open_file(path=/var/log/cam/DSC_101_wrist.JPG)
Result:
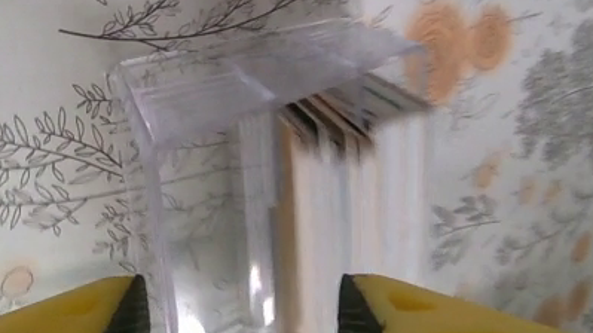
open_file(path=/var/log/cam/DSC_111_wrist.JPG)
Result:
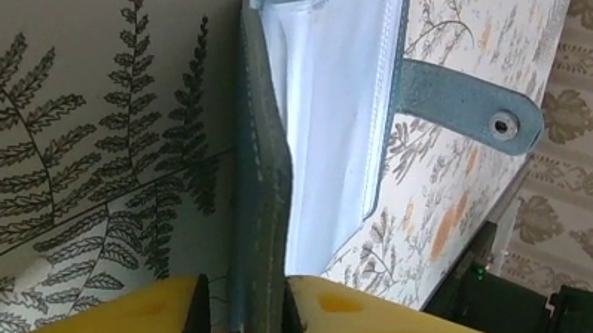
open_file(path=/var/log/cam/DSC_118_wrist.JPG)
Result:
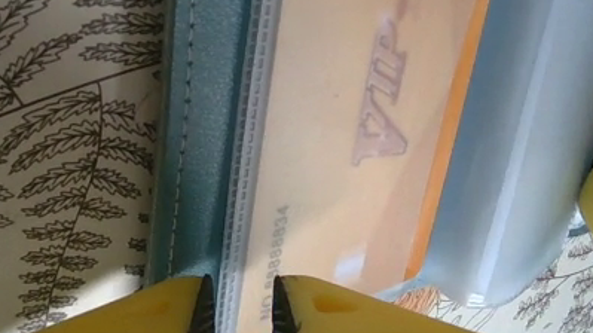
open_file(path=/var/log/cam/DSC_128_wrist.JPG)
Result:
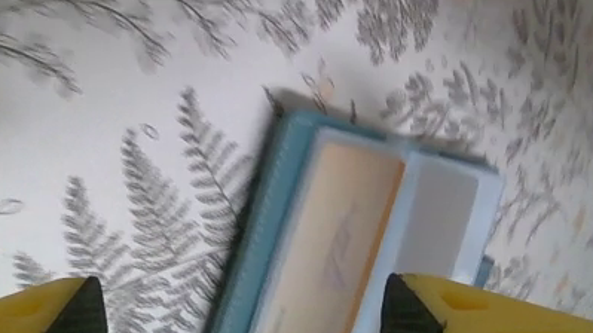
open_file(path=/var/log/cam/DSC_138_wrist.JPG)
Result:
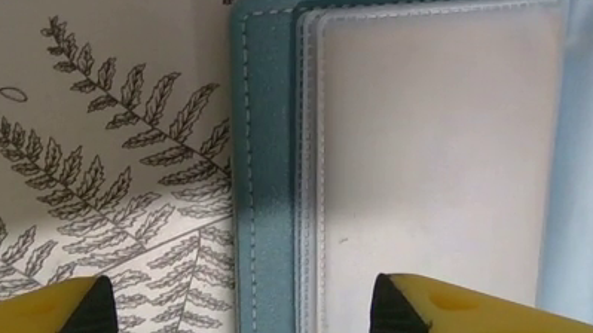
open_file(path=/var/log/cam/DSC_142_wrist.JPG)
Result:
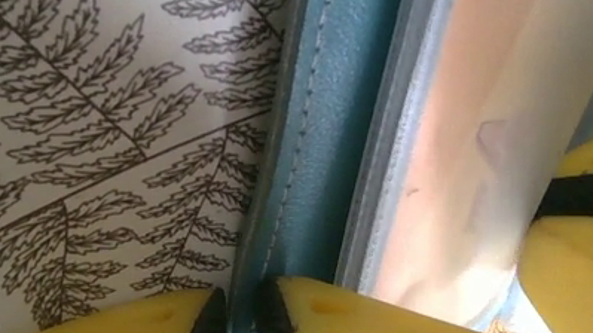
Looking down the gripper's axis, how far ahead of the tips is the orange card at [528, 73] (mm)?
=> approximately 11 millimeters
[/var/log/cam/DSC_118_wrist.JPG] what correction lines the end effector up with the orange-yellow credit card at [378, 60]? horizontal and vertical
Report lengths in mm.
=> 25 millimeters to the right, then 30 millimeters up
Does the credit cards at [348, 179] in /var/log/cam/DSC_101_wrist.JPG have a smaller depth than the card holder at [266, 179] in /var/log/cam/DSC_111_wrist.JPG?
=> nope
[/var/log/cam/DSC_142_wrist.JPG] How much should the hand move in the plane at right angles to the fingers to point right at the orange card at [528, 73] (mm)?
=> 43 millimeters to the right, then 35 millimeters up
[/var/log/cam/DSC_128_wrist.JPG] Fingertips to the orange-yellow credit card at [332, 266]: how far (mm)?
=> approximately 114 millimeters
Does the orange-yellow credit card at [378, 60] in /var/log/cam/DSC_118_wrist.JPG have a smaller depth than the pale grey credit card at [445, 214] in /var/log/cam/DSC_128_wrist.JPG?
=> yep
